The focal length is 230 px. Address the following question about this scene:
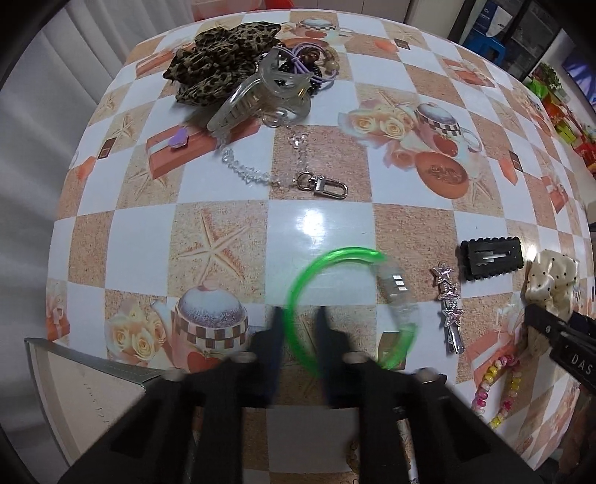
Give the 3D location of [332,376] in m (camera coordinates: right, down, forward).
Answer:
(0.011, 0.042, 0.071)

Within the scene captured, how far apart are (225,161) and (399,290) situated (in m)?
0.144

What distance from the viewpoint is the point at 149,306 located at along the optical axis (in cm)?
12.9

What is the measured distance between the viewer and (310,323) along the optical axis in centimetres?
12.7

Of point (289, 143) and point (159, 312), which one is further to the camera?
point (289, 143)

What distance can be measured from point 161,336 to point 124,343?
0.039 metres

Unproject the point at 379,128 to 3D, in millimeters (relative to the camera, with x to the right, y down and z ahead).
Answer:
(62, -98, 153)

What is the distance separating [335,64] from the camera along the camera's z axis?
0.159m

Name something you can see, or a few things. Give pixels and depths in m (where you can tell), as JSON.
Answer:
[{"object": "black snap clip", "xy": [490, 257], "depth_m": 0.127}, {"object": "leopard-print scrunchie", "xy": [219, 59]}, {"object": "beaded bracelet", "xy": [503, 387]}, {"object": "star-studded hair clip", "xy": [449, 305], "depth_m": 0.128}, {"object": "green bangle", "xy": [298, 290]}, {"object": "counter", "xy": [223, 208], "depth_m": 0.140}]

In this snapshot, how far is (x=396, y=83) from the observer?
0.165 m

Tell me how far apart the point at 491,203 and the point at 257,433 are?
250 millimetres

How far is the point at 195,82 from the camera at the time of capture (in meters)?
0.128

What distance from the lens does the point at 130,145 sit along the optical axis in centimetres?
15.4

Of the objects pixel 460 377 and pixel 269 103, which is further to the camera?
pixel 269 103

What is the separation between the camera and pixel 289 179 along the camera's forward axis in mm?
144

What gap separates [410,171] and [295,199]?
0.284ft

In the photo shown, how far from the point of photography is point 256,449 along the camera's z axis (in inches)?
4.34
